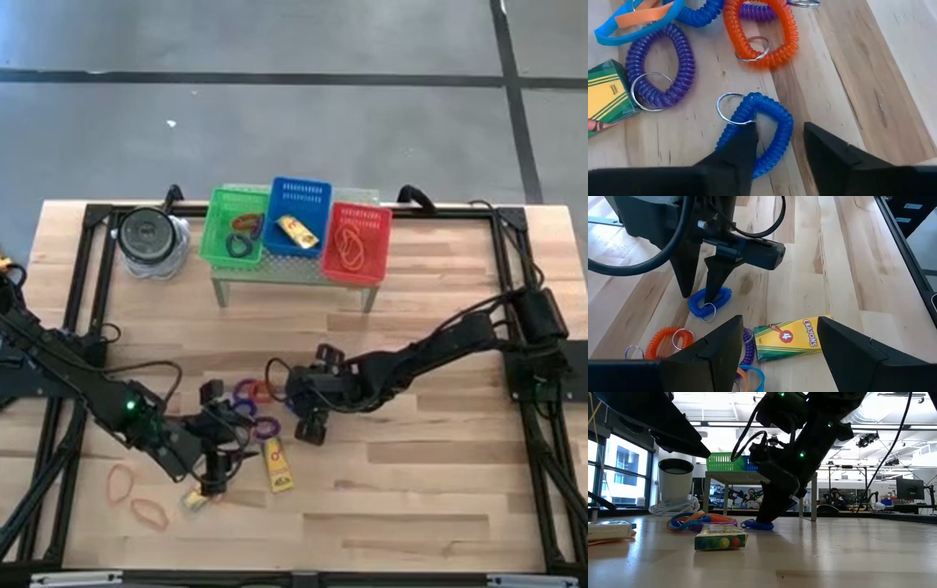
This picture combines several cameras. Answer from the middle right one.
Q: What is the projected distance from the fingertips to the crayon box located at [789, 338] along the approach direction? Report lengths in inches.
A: 2.9 inches.
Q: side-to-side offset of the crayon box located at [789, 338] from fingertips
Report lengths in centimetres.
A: Right: 1.8 centimetres.
